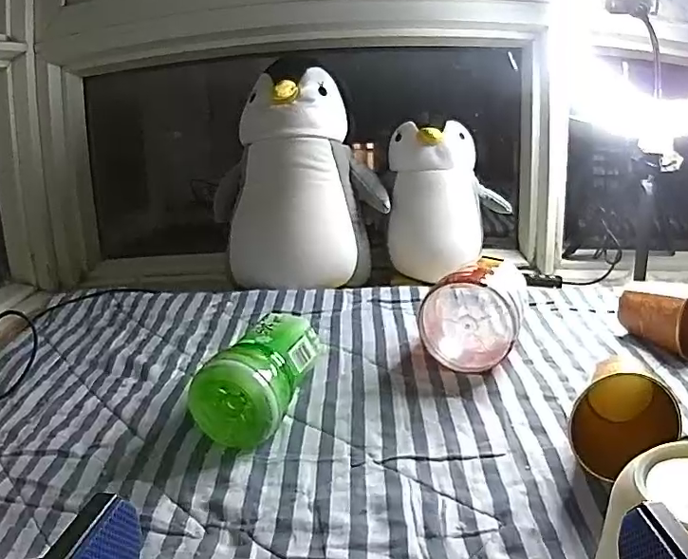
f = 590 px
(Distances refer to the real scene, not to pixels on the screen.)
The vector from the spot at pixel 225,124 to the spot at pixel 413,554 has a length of 68 cm.
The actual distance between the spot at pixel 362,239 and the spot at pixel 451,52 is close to 29 cm.
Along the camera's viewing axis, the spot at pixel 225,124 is 82 cm out.
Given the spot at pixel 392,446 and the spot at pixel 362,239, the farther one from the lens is the spot at pixel 362,239.
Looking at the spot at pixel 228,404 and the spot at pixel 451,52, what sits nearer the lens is the spot at pixel 228,404.
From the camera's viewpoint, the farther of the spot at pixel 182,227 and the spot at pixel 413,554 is the spot at pixel 182,227.
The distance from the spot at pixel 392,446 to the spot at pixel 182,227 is 59 cm.
